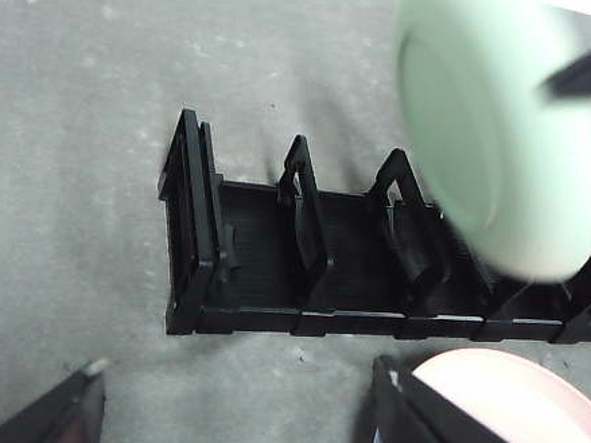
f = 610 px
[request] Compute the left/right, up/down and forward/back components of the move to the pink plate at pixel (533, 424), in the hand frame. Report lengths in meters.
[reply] right: 0.193, down: 0.191, forward: 0.231
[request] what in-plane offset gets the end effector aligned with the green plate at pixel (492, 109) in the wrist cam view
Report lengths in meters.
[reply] right: 0.110, up: 0.026
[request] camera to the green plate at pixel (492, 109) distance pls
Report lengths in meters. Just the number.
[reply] 0.271
